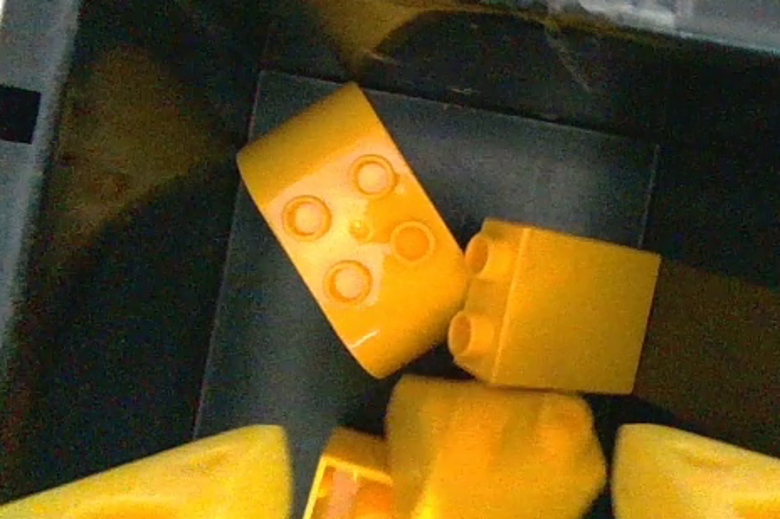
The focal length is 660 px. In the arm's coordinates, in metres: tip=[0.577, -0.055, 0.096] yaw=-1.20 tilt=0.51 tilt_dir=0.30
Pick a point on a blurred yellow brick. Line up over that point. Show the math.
Blurred yellow brick: pixel (491, 459)
Going straight down, the gripper lands at: (445, 407)
Offset right in the picture ≈ 0.008 m
Offset up in the picture ≈ -0.007 m
Picture right, in the arm's axes = (cos(yaw), sin(yaw)) = (cos(-1.20), sin(-1.20)) = (0.362, -0.932)
Picture up, in the arm's axes = (-sin(yaw), cos(yaw)) = (0.932, 0.362)
Move = offset right × picture right + offset up × picture up = 0.008 × (0.362, -0.932) + (-0.007) × (0.932, 0.362) = (-0.004, -0.010) m
Goal = tip + move = (0.577, -0.055) + (-0.004, -0.010) = (0.573, -0.065) m
Distance to move = √((-0.004)² + (-0.010)²) = 0.011 m
Lined up to begin with (within 0.02 m)? 0.011 < 0.02, so yes
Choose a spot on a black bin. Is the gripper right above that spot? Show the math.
Black bin: pixel (71, 7)
Going straight down, the gripper lands at: (445, 407)
Offset right in the picture ≈ -0.047 m
Offset up in the picture ≈ 0.060 m
Picture right, in the arm's axes = (cos(yaw), sin(yaw)) = (cos(-1.20), sin(-1.20)) = (0.362, -0.932)
Picture up, in the arm's axes = (-sin(yaw), cos(yaw)) = (0.932, 0.362)
Move = offset right × picture right + offset up × picture up = -0.047 × (0.362, -0.932) + 0.060 × (0.932, 0.362) = (0.039, 0.066) m
Goal = tip + move = (0.577, -0.055) + (0.039, 0.066) = (0.616, 0.011) m
Distance to move = √(0.039² + 0.066²) = 0.077 m
Lined up (within 0.02 m)? 0.077 ≥ 0.02, so no
